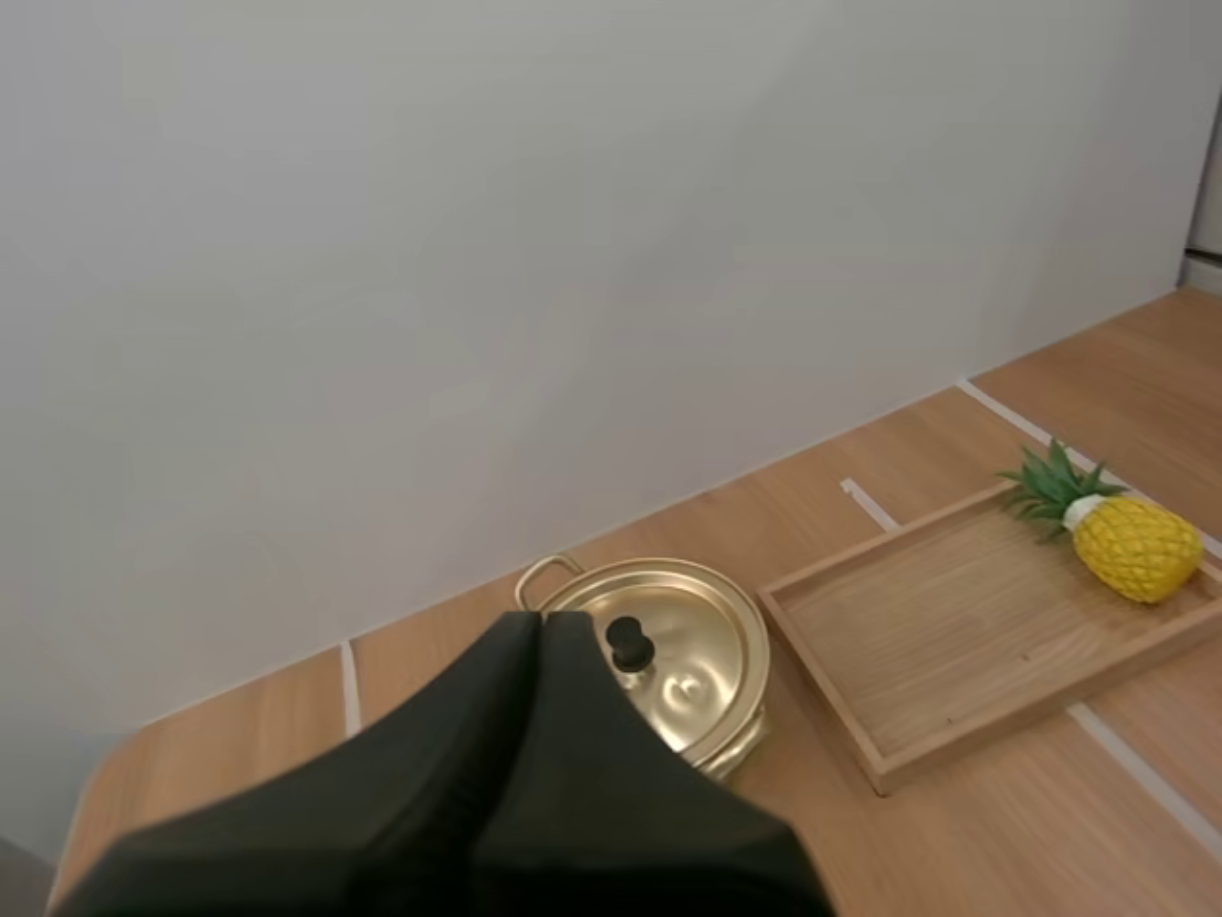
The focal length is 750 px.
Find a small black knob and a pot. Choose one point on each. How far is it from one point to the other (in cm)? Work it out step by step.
Small black knob: pixel (631, 644), depth ≈ 44.1 cm
Pot: pixel (680, 631), depth ≈ 47.2 cm
Difference in the image plane ≈ 3.2 cm
Depth difference = 47.2 − 44.1 = 3.1 cm
Total distance = √(difference in the image plane² + depth difference²) = √(3.2² + 3.1²) = 4.5 cm
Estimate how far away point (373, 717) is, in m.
0.57
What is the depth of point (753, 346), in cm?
61.2
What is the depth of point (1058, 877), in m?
0.38
